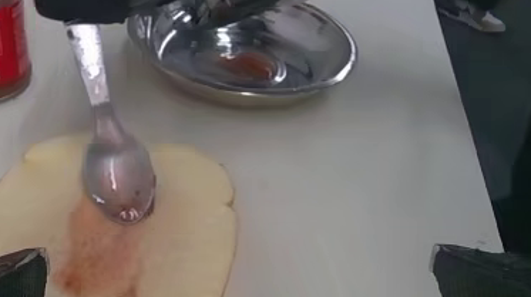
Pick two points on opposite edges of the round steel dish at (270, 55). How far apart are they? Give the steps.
True size ≈ 12.4 cm
Edges: (148, 60), (356, 53)
Apparent size = √((356 − 148)² + (60 − 53)²) = 208 px
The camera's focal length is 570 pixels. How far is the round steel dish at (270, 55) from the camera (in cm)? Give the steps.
Depth = focal length × true size ÷ apparent size = 570 × 12.4 ÷ 208 = 34.0 cm
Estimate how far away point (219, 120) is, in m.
0.31
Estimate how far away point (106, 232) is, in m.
0.22
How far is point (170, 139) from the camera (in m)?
0.29
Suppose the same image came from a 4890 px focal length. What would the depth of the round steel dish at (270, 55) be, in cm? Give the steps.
Depth = focal length × true size ÷ apparent size = 4890 × 12.4 ÷ 208 = 291.5 cm
